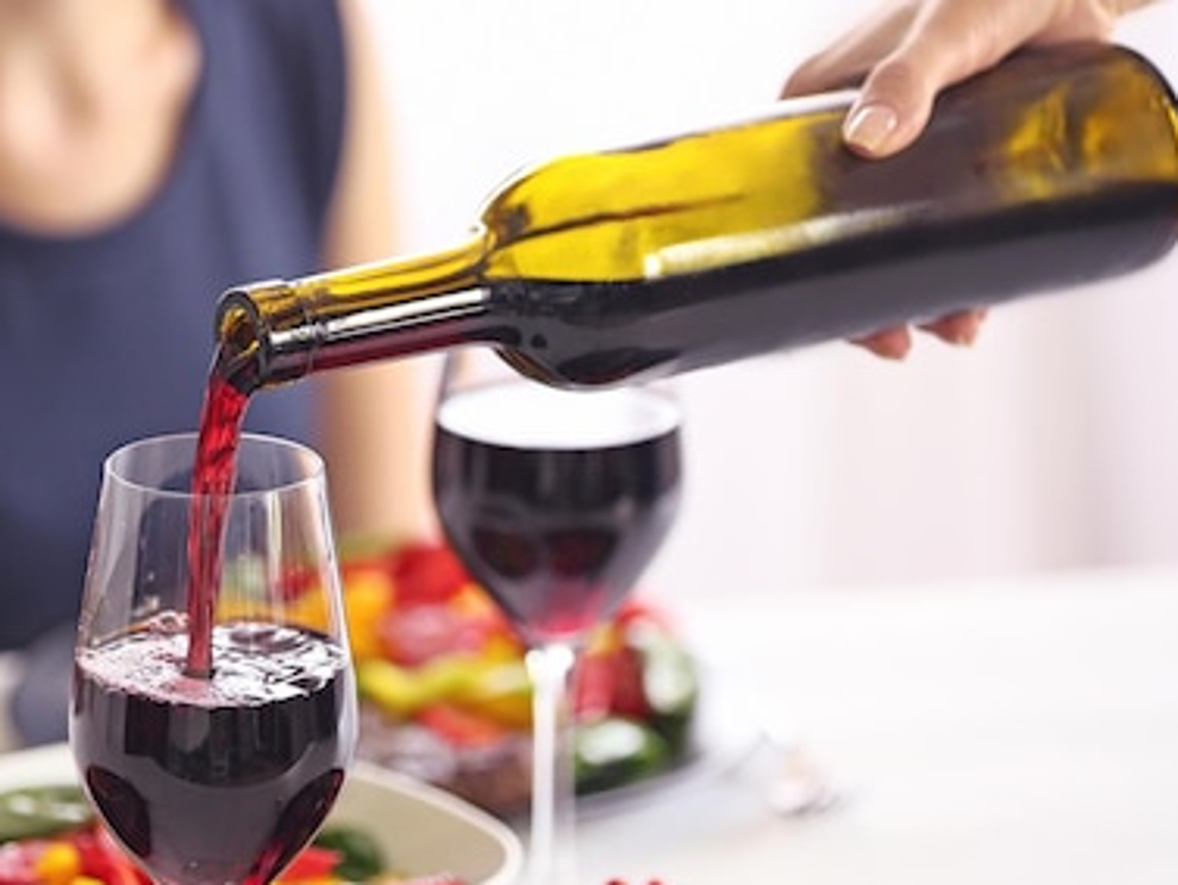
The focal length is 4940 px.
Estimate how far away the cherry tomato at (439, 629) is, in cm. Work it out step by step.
Edge pixels: (381, 641), (501, 623)
Actual size ≈ 4.3 cm
Size in the image = √((501 − 381)² + (641 − 623)²) = 121 px
Distance from the camera = focal length × actual size ÷ size in the image = 4940 × 4.3 ÷ 121 = 175.6 cm
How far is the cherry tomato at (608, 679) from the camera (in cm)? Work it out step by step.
Edge pixels: (575, 710), (652, 710)
Actual size ≈ 2.6 cm
Size in the image = 652 − 575 = 77 px
Distance from the camera = focal length × actual size ÷ size in the image = 4940 × 2.6 ÷ 77 = 166.8 cm
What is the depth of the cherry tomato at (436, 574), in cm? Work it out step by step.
Edge pixels: (392, 574), (467, 574)
Actual size ≈ 2.8 cm
Size in the image = 467 − 392 = 75 px
Distance from the camera = focal length × actual size ÷ size in the image = 4940 × 2.8 ÷ 75 = 184.4 cm
